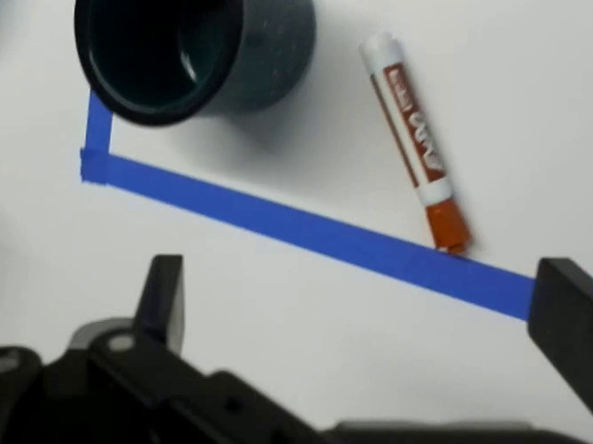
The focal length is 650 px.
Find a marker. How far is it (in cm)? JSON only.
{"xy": [382, 56], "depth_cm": 34.7}
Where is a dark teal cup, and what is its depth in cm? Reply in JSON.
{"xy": [194, 7], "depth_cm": 39.4}
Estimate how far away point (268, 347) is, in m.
0.430
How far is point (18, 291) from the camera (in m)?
0.555
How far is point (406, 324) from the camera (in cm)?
37.6
